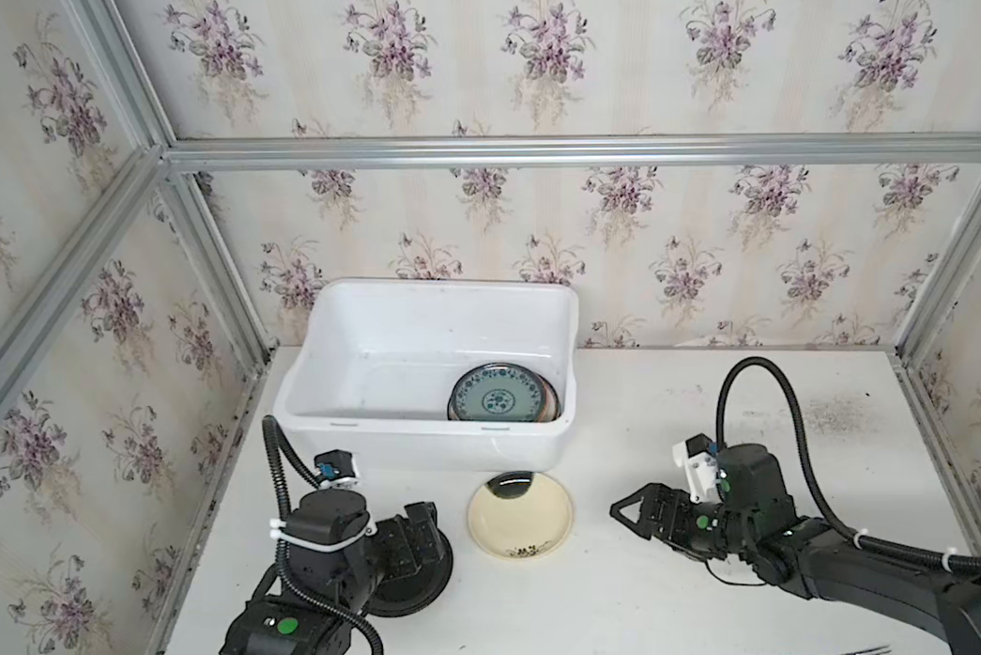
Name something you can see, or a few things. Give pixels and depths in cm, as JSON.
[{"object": "teal patterned plate", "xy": [492, 391], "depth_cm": 111.6}, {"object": "black round plate", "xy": [423, 581], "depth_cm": 93.4}]
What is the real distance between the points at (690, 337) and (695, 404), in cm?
16.1
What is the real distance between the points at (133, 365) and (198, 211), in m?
0.258
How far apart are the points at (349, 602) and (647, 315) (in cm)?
79.9
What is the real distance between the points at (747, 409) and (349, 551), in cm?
76.4
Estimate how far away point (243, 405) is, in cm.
121.0
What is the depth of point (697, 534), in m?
0.802
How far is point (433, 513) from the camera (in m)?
0.786
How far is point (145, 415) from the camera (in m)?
0.952
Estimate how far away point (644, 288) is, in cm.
120.3
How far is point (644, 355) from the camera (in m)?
1.264
